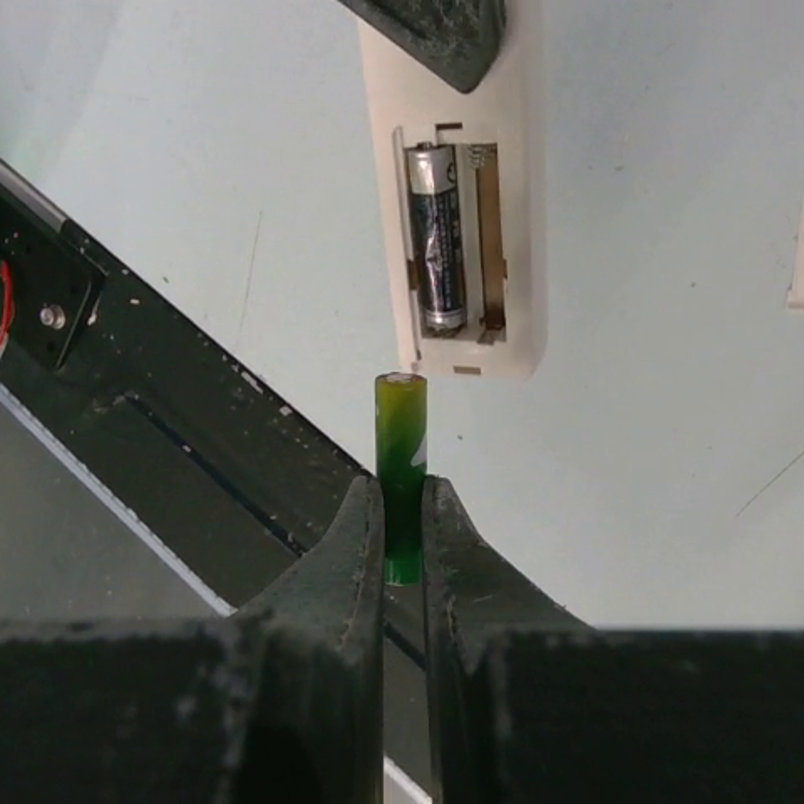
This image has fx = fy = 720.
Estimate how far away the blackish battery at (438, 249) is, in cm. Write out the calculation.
Real size ~ 4.3 cm
Edges: (430, 144), (445, 334)
Apparent size = sqrt((445 - 430)**2 + (334 - 144)**2) = 191 px
Depth = focal length * real size / apparent size = 720 * 4.3 / 191 = 16.2 cm
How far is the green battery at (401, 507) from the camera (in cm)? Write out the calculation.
Real size ~ 4.0 cm
Edges: (401, 374), (401, 583)
Apparent size = 583 - 374 = 209 px
Depth = focal length * real size / apparent size = 720 * 4.0 / 209 = 13.8 cm
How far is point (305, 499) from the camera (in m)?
0.376
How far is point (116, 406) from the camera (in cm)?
41.3
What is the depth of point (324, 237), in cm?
34.7
